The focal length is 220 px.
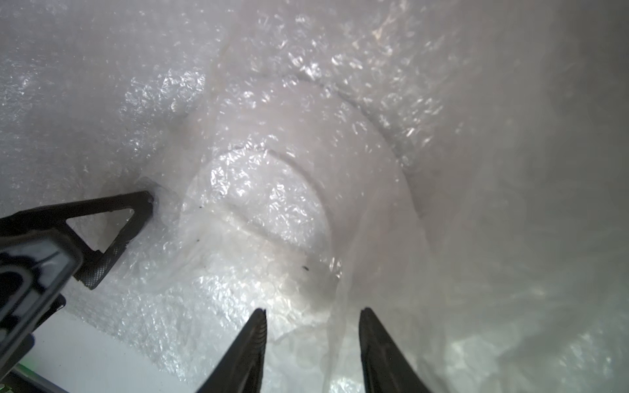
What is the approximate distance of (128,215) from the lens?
0.581 ft

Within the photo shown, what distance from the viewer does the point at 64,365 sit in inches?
9.21

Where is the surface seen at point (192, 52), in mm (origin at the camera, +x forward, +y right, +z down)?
(143, -78, -86)

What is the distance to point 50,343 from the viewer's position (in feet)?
0.776

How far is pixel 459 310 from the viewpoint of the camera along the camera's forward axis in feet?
0.394

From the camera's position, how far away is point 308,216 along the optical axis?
0.132 metres

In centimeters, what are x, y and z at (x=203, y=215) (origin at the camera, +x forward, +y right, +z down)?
(15.0, -7.5, 1.4)

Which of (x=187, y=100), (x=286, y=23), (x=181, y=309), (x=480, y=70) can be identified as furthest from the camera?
(x=181, y=309)

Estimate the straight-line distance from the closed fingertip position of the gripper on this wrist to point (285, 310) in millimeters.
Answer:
59

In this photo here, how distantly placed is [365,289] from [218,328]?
0.375ft

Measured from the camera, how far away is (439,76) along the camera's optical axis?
0.109 m

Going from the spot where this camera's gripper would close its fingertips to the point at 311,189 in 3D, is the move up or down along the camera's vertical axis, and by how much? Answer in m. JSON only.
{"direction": "up", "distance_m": 0.054}

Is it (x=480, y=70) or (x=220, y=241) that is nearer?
(x=480, y=70)

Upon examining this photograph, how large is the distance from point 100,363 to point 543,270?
359 millimetres

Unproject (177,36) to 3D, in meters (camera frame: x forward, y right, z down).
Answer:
(0.145, -0.089, -0.097)

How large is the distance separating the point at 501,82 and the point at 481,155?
0.032 m

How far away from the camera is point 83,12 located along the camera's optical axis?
166mm

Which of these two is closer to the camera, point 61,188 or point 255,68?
point 255,68

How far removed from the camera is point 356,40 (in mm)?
117

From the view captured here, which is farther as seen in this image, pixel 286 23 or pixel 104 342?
pixel 104 342

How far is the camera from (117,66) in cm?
16.3

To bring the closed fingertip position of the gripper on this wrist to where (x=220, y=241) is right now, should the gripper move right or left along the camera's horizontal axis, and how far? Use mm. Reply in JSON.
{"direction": "left", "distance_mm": 62}

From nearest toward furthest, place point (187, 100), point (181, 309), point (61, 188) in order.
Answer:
point (187, 100) → point (181, 309) → point (61, 188)

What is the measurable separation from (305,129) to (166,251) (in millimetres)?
136

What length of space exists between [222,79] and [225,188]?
64mm

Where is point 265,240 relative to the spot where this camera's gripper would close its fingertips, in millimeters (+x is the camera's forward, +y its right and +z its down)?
(45, -31, -23)

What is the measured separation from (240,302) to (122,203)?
0.108 m
